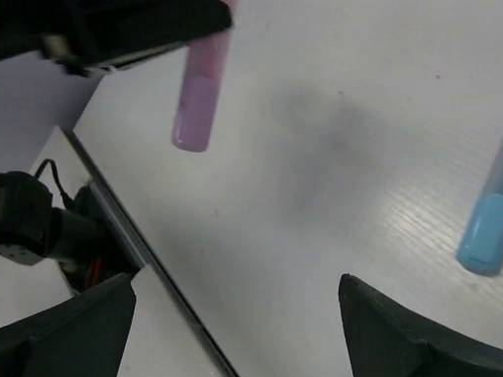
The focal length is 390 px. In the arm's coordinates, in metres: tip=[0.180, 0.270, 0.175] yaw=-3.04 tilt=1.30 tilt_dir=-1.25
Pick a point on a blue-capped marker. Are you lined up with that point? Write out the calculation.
Blue-capped marker: at (500, 208)
Where the gripper would land if lowered vertically: (379, 325)
Error right in the picture ≈ 0.084 m
Error up in the picture ≈ 0.062 m
Picture right, in the arm's axes = (cos(yaw), sin(yaw)) = (cos(-3.04), sin(-3.04)) = (-0.995, -0.101)
Picture up, in the arm's axes = (-sin(yaw), cos(yaw)) = (0.101, -0.995)
Move = error right · picture right + error up · picture up = 0.084 · (-0.995, -0.101) + 0.062 · (0.101, -0.995) = (-0.077, -0.070) m
Target = tip + move = (0.180, 0.270) + (-0.077, -0.070) = (0.103, 0.200) m
Length of the move = √((-0.077)² + (-0.070)²) = 0.104 m
Lined up (within 0.02 m)? 0.104 ≥ 0.02, so no
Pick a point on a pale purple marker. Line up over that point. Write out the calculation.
Pale purple marker: at (207, 51)
Where the gripper would land if lowered vertically: (379, 325)
Error right in the picture ≈ -0.037 m
Error up in the picture ≈ 0.149 m
Picture right, in the arm's axes = (cos(yaw), sin(yaw)) = (cos(-3.04), sin(-3.04)) = (-0.995, -0.101)
Picture up, in the arm's axes = (-sin(yaw), cos(yaw)) = (0.101, -0.995)
Move = error right · picture right + error up · picture up = -0.037 · (-0.995, -0.101) + 0.149 · (0.101, -0.995) = (0.052, -0.145) m
Target = tip + move = (0.180, 0.270) + (0.052, -0.145) = (0.232, 0.125) m
Length of the move = √(0.052² + (-0.145)²) = 0.154 m
Lined up to begin with (within 0.02 m)? 0.154 ≥ 0.02, so no
